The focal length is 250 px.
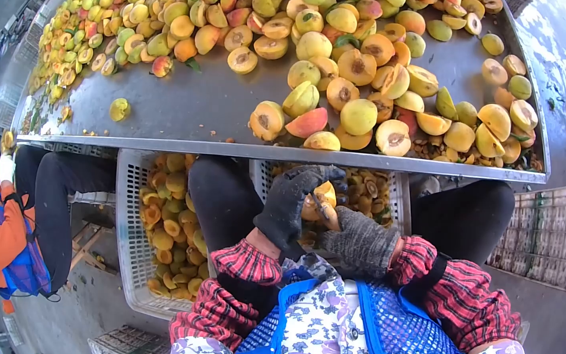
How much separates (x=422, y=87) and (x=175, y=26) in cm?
53.6

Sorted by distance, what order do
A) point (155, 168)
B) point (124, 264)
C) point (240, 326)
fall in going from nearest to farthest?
point (240, 326) → point (124, 264) → point (155, 168)

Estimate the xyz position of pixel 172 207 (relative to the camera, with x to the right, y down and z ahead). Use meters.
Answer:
(-0.335, 0.092, 0.680)

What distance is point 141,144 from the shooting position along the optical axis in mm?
433

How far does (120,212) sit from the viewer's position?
635 mm

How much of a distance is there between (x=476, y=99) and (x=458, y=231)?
29.2 centimetres

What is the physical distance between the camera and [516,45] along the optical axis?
0.337m

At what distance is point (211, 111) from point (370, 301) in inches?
17.12

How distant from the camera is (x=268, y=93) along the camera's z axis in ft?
1.515

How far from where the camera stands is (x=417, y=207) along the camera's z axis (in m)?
0.649

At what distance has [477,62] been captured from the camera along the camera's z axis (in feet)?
1.278

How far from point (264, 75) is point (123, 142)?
33.8cm

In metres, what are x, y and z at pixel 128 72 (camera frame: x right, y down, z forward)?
(-0.459, -0.288, 0.555)

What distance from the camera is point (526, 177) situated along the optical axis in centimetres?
29.2

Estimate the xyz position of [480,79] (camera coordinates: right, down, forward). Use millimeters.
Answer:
(437, -222, 385)

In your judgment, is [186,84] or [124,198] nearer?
[186,84]

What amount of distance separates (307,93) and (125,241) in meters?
0.692

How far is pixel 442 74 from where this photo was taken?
0.402 meters

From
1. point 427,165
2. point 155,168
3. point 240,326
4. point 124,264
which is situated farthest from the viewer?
point 155,168

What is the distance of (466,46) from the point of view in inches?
15.86

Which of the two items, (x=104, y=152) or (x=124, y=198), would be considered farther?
(x=104, y=152)

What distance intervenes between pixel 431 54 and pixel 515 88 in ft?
0.715

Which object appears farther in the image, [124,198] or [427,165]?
[124,198]
